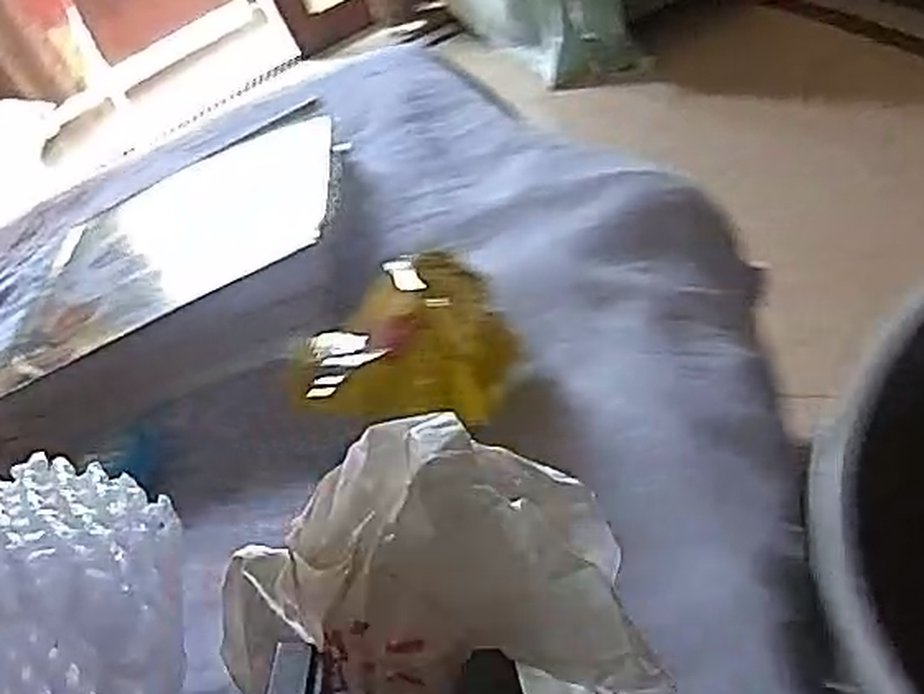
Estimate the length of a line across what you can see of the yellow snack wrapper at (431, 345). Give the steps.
Real size ≈ 5.1 cm
Edge pixels: (358, 418), (486, 292)
Size in pixels = √((486 - 358)² + (418 - 292)²) = 180 px
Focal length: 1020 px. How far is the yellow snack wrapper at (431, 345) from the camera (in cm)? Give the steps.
Distance = focal length × real size / size in pixels = 1020 × 5.1 / 180 = 28.9 cm
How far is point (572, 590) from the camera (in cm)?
13.2
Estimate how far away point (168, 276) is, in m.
0.41
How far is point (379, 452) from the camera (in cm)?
14.1
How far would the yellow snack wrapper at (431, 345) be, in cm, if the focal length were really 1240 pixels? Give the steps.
Distance = focal length × real size / size in pixels = 1240 × 5.1 / 180 = 35.1 cm
